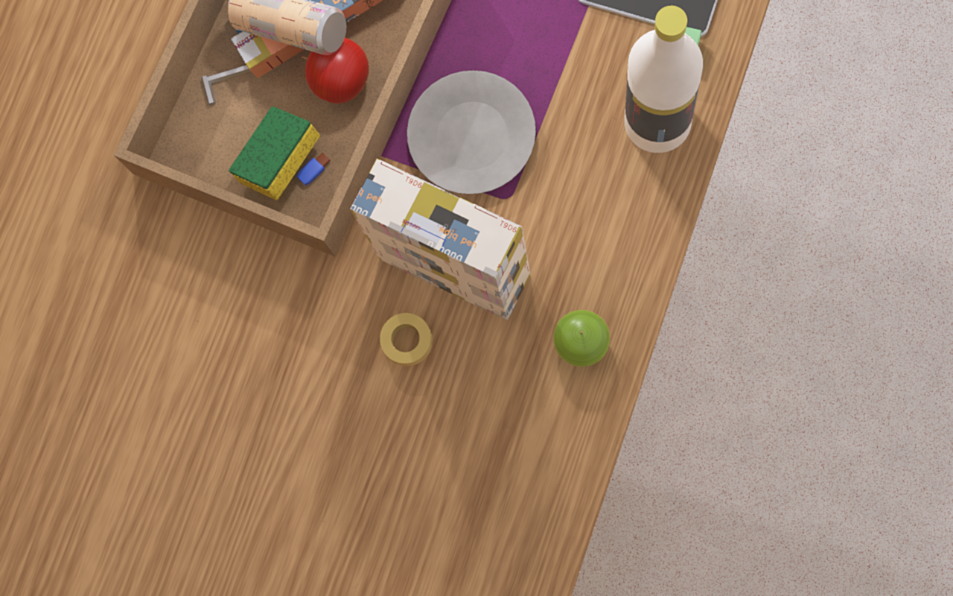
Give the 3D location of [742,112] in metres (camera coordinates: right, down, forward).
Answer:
(0.437, -0.305, 2.525)

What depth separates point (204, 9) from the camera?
177.1cm

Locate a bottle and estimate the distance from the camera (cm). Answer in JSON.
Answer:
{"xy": [663, 83], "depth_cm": 154.9}

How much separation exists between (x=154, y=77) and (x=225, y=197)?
6.52 inches

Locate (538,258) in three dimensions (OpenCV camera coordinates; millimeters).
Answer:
(70, -45, 1733)

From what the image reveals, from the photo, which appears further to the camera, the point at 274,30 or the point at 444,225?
the point at 274,30

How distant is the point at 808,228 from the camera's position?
97.52 inches

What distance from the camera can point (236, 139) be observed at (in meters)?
1.784

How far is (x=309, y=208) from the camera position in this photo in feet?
5.778

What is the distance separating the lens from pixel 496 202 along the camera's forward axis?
5.742ft

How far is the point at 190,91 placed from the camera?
1.801 meters

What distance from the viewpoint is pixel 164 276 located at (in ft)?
5.778

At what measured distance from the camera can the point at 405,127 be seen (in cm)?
177.6

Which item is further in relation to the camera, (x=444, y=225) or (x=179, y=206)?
(x=179, y=206)

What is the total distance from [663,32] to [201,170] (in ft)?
1.966

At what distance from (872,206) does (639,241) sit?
0.880 metres

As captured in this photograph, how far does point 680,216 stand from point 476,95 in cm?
27.3

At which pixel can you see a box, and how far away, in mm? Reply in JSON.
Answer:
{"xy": [443, 238], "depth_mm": 1520}
